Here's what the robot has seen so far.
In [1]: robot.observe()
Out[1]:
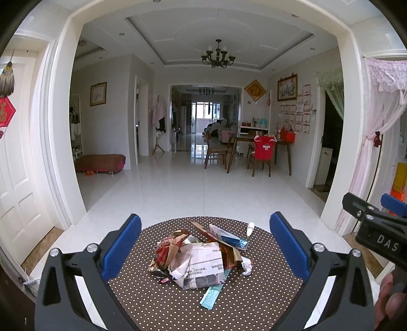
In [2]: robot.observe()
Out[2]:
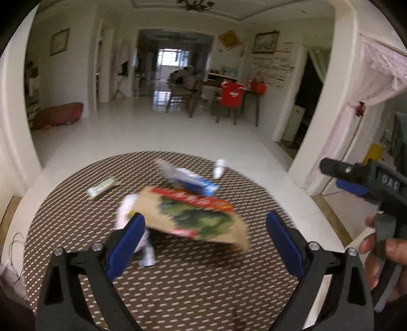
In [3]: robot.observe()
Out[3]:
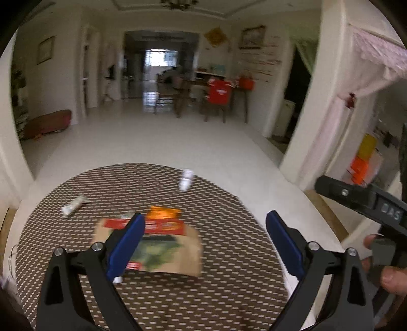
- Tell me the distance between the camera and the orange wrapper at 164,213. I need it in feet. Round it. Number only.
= 1
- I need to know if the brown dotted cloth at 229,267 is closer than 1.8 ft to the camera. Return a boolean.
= True
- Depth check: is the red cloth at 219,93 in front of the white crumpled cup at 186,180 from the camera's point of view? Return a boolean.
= False
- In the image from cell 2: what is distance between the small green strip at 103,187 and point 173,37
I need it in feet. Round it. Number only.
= 18
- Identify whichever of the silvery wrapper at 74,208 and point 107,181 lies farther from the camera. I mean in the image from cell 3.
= point 107,181
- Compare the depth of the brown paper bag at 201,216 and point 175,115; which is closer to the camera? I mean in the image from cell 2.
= brown paper bag at 201,216
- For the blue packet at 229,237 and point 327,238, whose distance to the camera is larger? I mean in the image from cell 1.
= point 327,238
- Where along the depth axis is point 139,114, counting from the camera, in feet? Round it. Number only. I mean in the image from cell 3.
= 9
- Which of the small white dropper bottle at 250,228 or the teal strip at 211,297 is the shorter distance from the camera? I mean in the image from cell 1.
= teal strip
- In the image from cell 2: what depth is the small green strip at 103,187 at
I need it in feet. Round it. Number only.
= 1
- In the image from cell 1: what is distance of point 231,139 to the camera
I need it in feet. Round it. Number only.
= 11
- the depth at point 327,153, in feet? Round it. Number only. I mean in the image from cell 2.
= 4
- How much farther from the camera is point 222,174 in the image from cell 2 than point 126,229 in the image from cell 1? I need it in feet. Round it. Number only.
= 1
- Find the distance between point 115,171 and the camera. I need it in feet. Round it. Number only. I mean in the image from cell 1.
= 10
